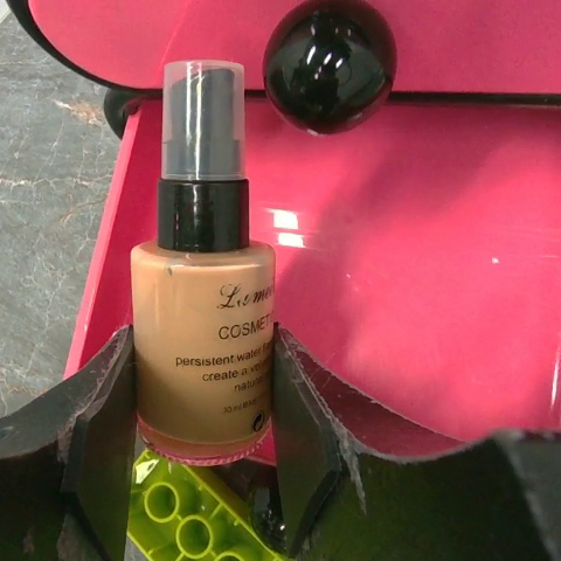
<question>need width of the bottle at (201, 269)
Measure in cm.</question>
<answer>3.4</answer>
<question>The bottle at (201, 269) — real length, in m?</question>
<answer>0.094</answer>
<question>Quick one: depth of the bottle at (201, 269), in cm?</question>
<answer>11.3</answer>
